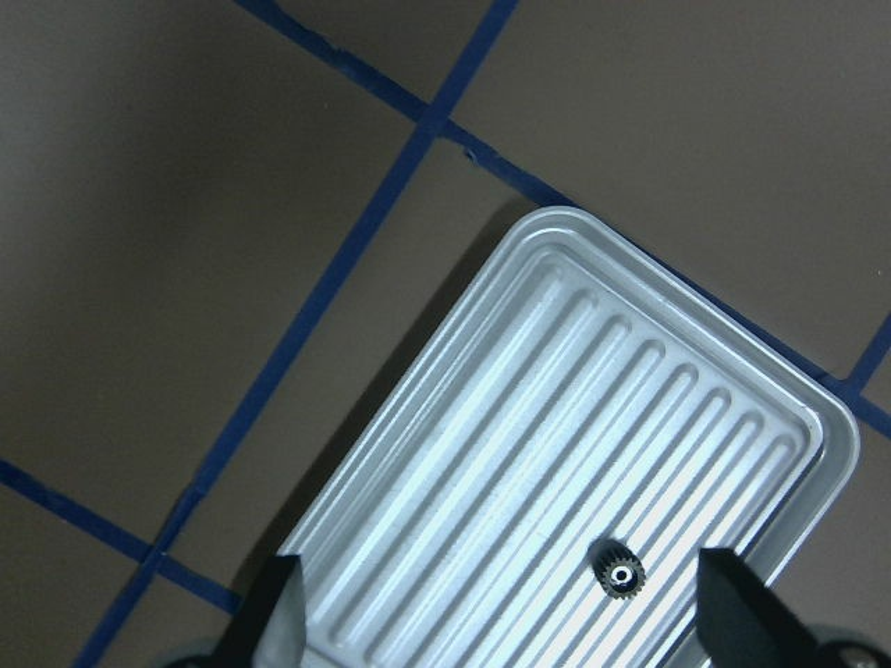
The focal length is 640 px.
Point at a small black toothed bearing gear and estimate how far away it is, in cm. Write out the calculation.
Pixel: (620, 574)
Edge pixels: (598, 577), (636, 558)
Apparent span = sqrt((636 - 598)^2 + (577 - 558)^2) = 42 px
True span: about 2.0 cm
Distance = focal length * true span / apparent span = 640 * 2.0 / 42 = 30.5 cm
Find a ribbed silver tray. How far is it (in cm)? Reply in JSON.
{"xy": [582, 404], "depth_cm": 29.8}
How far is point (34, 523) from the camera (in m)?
0.29
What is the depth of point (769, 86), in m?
0.29
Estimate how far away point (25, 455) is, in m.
0.29
